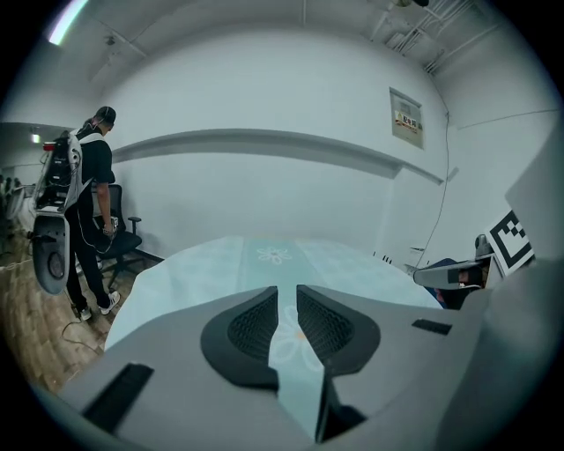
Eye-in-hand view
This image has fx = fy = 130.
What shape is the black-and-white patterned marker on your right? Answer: Square
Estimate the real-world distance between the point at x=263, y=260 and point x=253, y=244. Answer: 15.4cm
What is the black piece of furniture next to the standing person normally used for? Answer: Sitting on
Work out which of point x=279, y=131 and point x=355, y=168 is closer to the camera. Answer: point x=279, y=131
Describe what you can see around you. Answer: My gripper's two dark fingers are in front of me, facing a table with a pale covering that has a flower-patterned strip down the middle. Behind it is a plain white wall with a small opening or panel high on the right. A person in dark clothes with bulky equipment on their back stands on the left, and a black-and-white square marker is on the right.
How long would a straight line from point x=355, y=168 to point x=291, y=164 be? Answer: 57.2cm
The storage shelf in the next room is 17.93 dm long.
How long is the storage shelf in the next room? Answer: 17.93 dm
